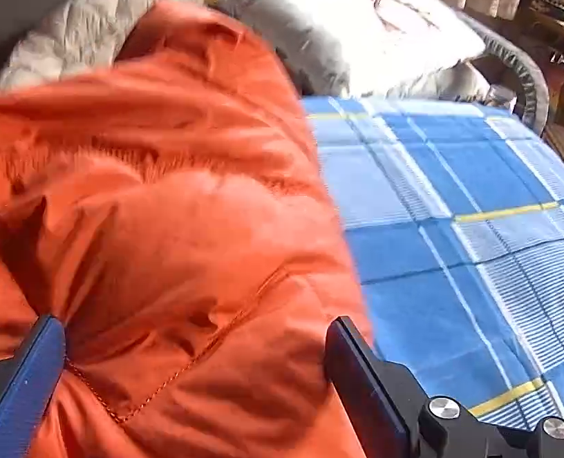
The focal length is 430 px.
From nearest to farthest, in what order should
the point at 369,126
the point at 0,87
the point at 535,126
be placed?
the point at 369,126, the point at 0,87, the point at 535,126

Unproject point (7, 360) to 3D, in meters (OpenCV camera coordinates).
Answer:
(-0.059, 0.030, 0.077)

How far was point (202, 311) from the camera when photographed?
113 millimetres

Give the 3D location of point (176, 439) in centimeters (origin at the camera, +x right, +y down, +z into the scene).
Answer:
(-2.5, 5.4, 9.7)

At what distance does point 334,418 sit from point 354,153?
309 mm

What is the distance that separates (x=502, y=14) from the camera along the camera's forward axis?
1.28 m

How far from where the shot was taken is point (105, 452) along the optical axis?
9.4 cm

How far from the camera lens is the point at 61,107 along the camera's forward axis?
14.2 centimetres

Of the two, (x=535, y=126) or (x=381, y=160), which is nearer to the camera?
(x=381, y=160)

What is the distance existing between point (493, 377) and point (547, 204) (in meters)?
0.24

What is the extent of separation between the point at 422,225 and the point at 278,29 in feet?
1.61

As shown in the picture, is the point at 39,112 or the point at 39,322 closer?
the point at 39,322

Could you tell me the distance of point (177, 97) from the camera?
158mm

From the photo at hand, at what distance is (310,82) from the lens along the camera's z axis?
0.66 m

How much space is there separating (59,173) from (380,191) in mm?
277

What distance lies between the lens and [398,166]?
387 mm

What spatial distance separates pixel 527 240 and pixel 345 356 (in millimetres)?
317

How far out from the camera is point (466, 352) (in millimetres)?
250

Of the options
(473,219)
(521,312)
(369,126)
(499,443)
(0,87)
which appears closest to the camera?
(499,443)

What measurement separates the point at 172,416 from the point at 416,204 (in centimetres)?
29.6

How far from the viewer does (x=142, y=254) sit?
117 millimetres

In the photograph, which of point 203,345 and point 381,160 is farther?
point 381,160

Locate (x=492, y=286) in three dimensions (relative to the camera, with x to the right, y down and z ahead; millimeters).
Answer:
(162, 44, 296)
